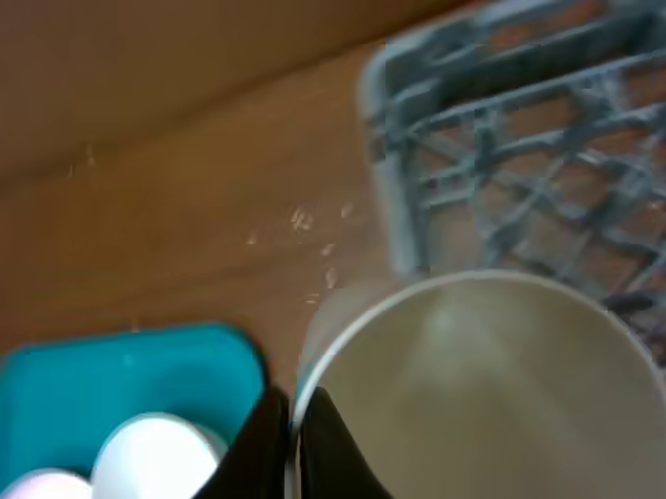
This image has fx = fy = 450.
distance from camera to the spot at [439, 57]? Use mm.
268 mm.
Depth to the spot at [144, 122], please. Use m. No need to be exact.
0.43 m.
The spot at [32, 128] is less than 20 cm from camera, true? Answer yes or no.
No.
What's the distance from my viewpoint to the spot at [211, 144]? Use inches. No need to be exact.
16 in.
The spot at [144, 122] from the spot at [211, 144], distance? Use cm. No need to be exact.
8 cm.
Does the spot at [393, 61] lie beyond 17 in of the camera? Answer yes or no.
No.
